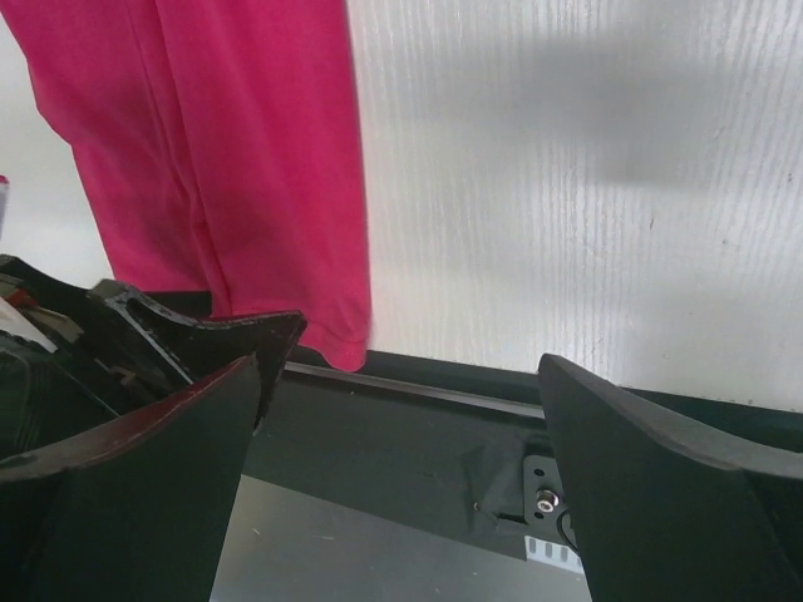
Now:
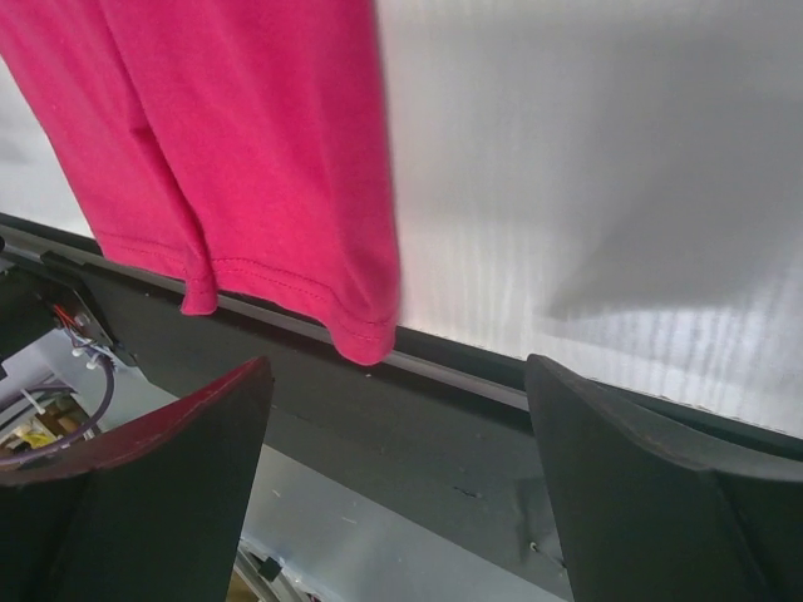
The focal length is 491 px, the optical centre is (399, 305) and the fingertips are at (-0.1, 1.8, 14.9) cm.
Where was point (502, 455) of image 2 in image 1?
[450, 436]
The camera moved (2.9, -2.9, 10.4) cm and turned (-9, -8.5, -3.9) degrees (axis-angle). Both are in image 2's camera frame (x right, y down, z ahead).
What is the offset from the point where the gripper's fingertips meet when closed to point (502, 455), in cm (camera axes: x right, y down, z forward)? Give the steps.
Same point in image 1: (450, 436)
Lens distortion: small
Corrected for the turn = (450, 436) rotated by (9, 8.5, 3.9) degrees = (516, 364)
Parallax in y = 364 - 455 = -91 px
Pixels from centre = 364 - 305 = 59 px
Depth = (focal length × move down - pixels from centre × move ahead) / parallax = (491 × (-2.9) - 59 × 10.4) / (-91) = (-1423.9 - 613.6) / (-91) = -2037.5 / (-91) = 22.4 cm
Right of the camera = (x - centre x) × depth / focal length = (502 - 399) × 22.4 / 491 = 4.7 cm
Down from the camera = (y - centre y) × depth / focal length = (455 - 305) × 22.4 / 491 = 6.8 cm
From the fingertips = (right, down, depth) - fingertips = (4.7, 6.8, 22.4) - (-0.1, 1.8, 14.9) = (4.8, 5.0, 7.5) cm
Would closing now pinch that exact spot? no
